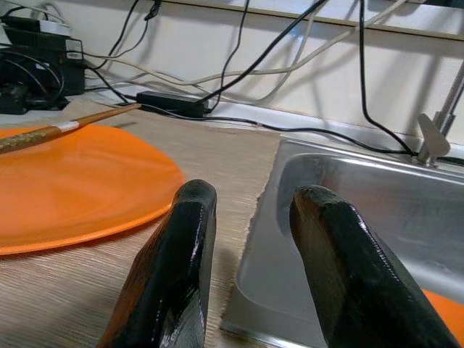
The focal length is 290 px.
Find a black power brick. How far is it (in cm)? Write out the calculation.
Location: (187, 106)
Opposite edges: (135, 99), (206, 109)
Span in the image = sqrt((206 - 135)^2 + (109 - 99)^2) = 72 px
Real span ≈ 14.1 cm
Distance from the camera = focal length * real span / span in the image = 290 * 14.1 / 72 = 56.8 cm
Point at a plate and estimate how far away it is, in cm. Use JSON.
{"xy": [94, 183], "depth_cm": 23.1}
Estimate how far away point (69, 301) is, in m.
0.130
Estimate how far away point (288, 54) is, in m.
0.542
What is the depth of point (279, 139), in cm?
45.2
